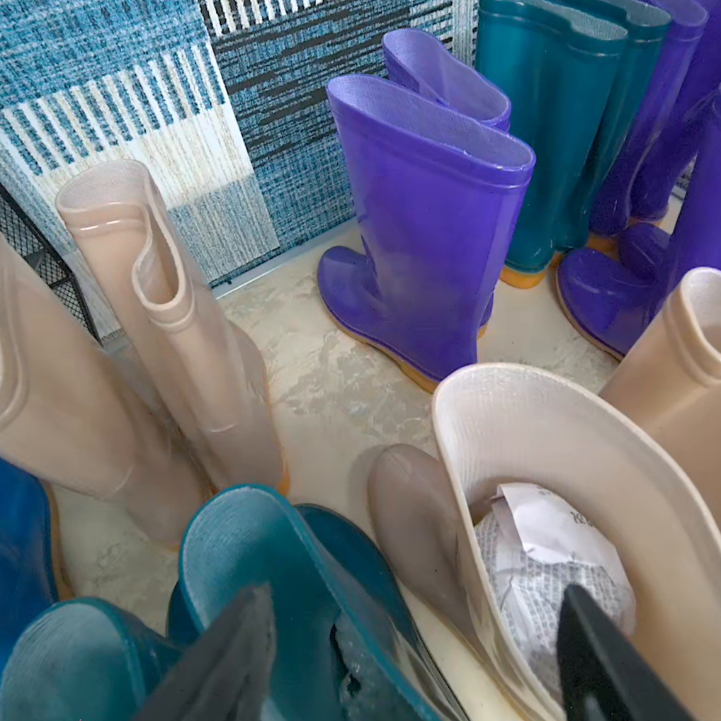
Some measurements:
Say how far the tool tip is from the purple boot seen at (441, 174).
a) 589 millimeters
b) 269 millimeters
b
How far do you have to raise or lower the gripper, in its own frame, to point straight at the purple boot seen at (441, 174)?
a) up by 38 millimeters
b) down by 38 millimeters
a
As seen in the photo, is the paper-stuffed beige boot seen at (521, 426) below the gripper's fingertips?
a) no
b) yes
a
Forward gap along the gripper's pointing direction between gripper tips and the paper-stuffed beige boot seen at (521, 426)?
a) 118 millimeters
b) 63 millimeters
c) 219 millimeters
a
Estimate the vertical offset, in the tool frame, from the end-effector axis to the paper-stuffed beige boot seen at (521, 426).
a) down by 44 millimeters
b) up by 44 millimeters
a
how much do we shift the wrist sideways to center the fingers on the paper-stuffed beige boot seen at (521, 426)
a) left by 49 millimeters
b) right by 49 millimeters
b
